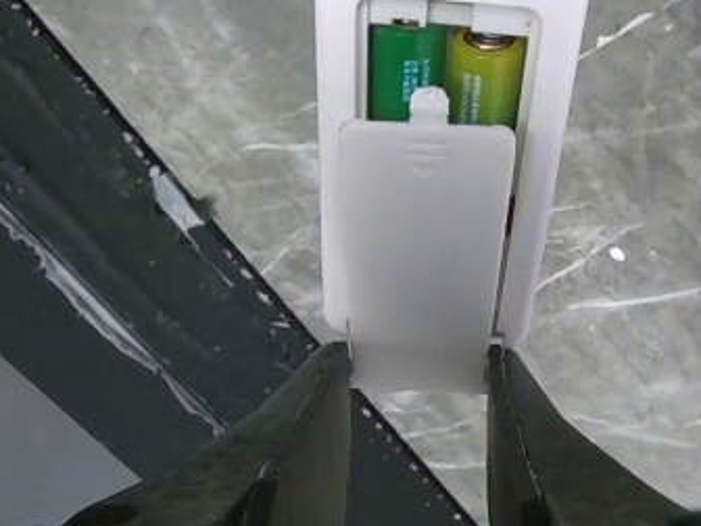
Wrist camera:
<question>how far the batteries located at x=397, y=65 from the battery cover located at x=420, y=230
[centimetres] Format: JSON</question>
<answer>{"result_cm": 2.8}</answer>
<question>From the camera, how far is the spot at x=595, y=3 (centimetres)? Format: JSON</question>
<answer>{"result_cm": 29.2}</answer>
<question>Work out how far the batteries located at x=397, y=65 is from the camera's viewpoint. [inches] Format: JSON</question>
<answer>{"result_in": 4.8}</answer>
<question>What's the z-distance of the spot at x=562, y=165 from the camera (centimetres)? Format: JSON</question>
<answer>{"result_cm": 32.4}</answer>
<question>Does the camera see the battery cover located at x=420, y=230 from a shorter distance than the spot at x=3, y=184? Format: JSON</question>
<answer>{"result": true}</answer>
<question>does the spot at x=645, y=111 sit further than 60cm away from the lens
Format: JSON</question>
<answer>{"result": false}</answer>
